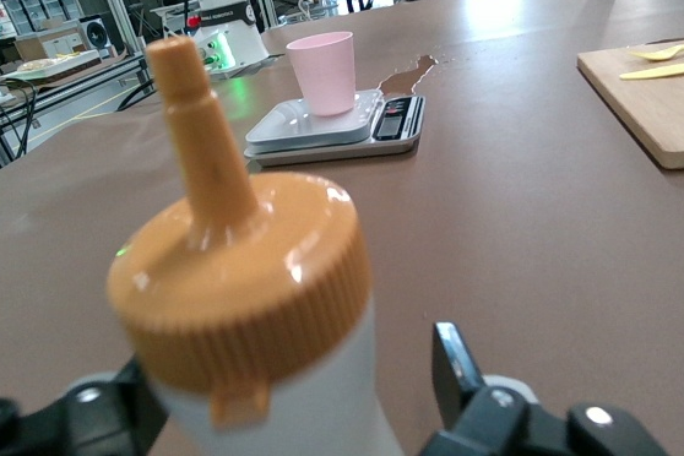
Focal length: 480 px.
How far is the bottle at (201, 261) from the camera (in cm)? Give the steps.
Actual size ≈ 5.3 cm
Edges: (108, 277), (361, 234)
Apparent size = √((361 − 108)² + (277 − 234)²) = 257 px
Distance from the camera = focal length × actual size ÷ apparent size = 480 × 5.3 ÷ 257 = 9.9 cm
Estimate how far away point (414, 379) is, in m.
0.245
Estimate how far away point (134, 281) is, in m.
0.094
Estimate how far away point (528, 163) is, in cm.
43.2
